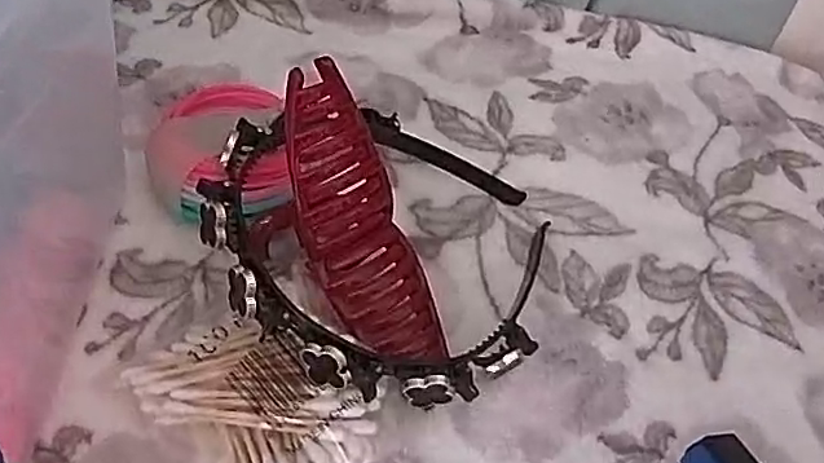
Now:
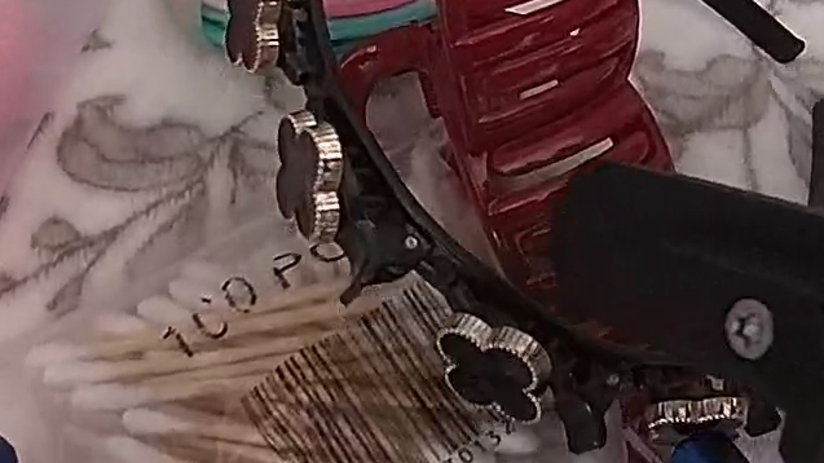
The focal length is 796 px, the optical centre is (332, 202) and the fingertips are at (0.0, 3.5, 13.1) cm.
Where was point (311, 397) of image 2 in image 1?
[256, 373]
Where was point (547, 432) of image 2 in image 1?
[362, 381]
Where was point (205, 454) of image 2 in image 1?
[209, 404]
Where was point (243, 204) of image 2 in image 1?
[211, 299]
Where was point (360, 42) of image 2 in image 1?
[263, 214]
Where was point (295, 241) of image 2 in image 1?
[238, 315]
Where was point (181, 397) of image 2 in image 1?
[195, 382]
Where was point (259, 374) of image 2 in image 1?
[231, 367]
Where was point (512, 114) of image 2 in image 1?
[335, 242]
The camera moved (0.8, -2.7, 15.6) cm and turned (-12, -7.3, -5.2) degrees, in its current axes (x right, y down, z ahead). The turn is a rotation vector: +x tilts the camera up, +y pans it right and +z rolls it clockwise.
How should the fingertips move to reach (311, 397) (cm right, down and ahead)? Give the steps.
In image 1: (256, 373)
Lens distortion: small
Corrected for the turn = (256, 373) rotated by (12, 7.3, 5.2) degrees = (351, 201)
Disparity in y = 201 − 397 = -196 px
Pixels from centre = 201 − 202 = -1 px
Depth = (focal length × move down − pixels from centre × move ahead) / disparity = (796 × (-2.7) − (-1) × 15.6) / (-196) = (-2149.2 − (-15.6)) / (-196) = -2133.6 / (-196) = 10.9 cm
Right of the camera = (x − centre x) × depth / focal length = (311 − 332) × 10.9 / 796 = -0.3 cm
Down from the camera = (y − centre y) × depth / focal length = (397 − 202) × 10.9 / 796 = 2.7 cm
Offset = (right, down, depth) − fingertips = (-0.3, 2.7, 10.9) − (0.0, 3.5, 13.1) = (-0.3, -0.8, -2.2) cm
If I closed now, would that point be between the fingertips? maybe
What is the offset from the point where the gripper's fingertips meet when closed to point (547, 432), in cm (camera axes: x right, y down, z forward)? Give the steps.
In image 1: (362, 381)
Lens distortion: noticeable, but triangulation still works here
Corrected for the turn = (362, 381) rotated by (12, 7.3, 5.2) degrees = (454, 219)
Disparity in y = 219 − 432 = -213 px
Pixels from centre = 219 − 202 = 17 px
Depth = (focal length × move down − pixels from centre × move ahead) / disparity = (796 × (-2.7) − 17 × 15.6) / (-213) = (-2149.2 − 265.2) / (-213) = -2414.4 / (-213) = 11.3 cm
Right of the camera ≈ 3.3 cm
Down from the camera ≈ 3.5 cm
Offset = (right, down, depth) − fingertips = (3.3, 3.5, 11.3) − (0.0, 3.5, 13.1) = (3.3, 0.0, -1.8) cm
If I closed now, would that point be between the fingertips? maybe
